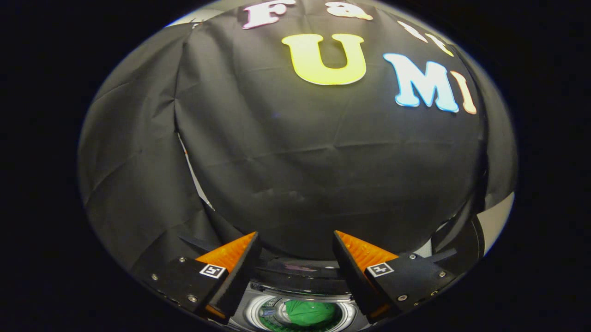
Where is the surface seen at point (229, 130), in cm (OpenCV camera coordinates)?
(-26.7, -18.4, 51.2)

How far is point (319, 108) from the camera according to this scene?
51.0 centimetres

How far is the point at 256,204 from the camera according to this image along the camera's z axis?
0.664m

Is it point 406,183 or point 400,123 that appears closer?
point 400,123

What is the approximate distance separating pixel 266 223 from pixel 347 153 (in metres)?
0.548

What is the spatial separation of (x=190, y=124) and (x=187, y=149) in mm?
117

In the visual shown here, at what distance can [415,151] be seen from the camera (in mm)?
510

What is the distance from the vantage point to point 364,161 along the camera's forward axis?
0.583m

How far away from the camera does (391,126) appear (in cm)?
49.9

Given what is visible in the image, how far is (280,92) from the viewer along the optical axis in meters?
0.481

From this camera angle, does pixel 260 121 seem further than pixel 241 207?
No

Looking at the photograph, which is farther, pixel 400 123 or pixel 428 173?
pixel 428 173

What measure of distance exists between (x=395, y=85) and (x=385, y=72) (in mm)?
74

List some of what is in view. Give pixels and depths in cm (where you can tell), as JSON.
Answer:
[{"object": "black cloth wall", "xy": [300, 161], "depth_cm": 60.1}, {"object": "washing machine", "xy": [300, 294]}, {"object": "lid", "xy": [300, 271]}]

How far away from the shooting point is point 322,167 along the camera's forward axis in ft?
2.002

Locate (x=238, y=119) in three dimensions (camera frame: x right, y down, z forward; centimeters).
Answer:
(-23.1, -22.7, 50.4)

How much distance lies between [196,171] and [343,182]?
2.081ft

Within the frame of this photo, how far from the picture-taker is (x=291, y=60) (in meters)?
0.420
